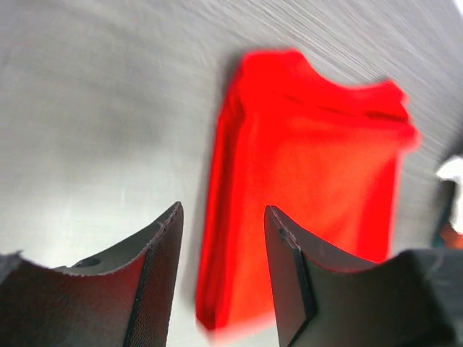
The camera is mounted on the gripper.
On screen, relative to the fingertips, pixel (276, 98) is higher.
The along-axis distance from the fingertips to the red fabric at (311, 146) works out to 83 mm.
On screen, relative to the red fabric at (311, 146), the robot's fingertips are lower.
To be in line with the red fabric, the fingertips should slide 68 mm right.
